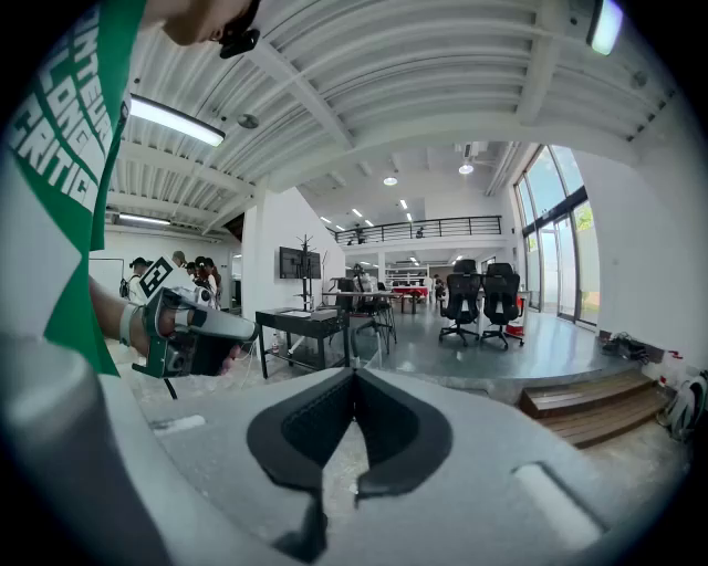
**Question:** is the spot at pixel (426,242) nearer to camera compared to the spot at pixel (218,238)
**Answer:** nope

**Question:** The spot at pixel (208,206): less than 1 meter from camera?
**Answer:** nope

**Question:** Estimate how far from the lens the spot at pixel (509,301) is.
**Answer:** Around 1.72 meters.

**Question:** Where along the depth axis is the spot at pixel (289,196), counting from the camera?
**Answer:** The camera is 3.66 meters from the spot at pixel (289,196).

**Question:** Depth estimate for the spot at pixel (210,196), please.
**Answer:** 2.35 meters or so.

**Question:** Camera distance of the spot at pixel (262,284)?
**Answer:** Somewhere near 2.29 meters.

